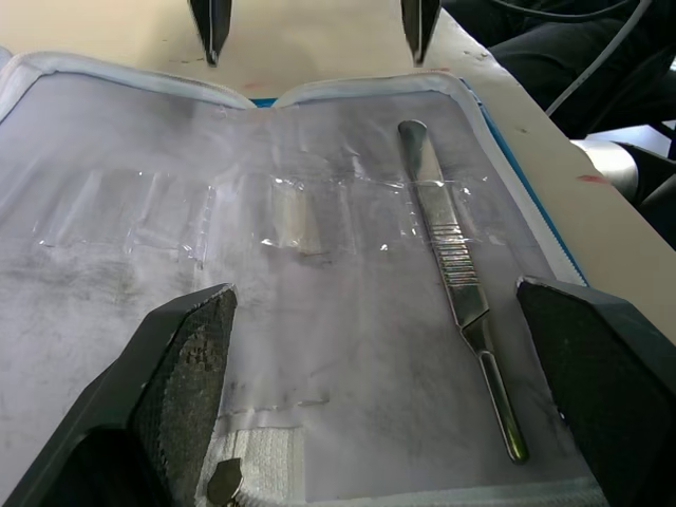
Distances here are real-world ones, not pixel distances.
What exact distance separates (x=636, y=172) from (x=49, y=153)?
0.366 m

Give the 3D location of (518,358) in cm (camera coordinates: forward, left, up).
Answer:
(8.9, -3.9, -2.3)

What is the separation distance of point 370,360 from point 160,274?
0.188 ft

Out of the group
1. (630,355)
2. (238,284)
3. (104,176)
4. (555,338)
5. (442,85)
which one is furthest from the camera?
(442,85)

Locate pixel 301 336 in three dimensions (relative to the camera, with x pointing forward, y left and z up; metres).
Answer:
(0.095, 0.009, -0.019)

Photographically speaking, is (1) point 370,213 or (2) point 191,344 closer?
(2) point 191,344

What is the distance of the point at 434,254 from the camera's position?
109 millimetres

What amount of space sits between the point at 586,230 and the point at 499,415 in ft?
0.228

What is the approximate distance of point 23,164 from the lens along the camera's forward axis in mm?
132

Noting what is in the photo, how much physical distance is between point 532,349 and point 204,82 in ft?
0.505

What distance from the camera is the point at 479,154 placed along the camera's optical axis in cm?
13.8

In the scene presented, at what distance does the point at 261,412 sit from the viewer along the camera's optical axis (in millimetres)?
83

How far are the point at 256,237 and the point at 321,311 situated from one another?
0.102 feet

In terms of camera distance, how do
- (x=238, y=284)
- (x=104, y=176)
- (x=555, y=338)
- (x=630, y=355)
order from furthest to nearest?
(x=104, y=176) → (x=238, y=284) → (x=555, y=338) → (x=630, y=355)

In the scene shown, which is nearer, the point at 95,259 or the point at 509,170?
the point at 95,259

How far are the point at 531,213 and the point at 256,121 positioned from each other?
103mm

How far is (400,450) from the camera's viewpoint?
0.077 m

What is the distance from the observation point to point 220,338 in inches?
3.47

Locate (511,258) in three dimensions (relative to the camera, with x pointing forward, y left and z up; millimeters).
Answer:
(107, -44, -1)

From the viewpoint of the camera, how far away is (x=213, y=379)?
0.082 meters

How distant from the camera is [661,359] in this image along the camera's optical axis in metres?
0.061

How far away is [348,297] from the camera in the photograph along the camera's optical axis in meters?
0.101

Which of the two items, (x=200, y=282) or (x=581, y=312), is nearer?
(x=581, y=312)
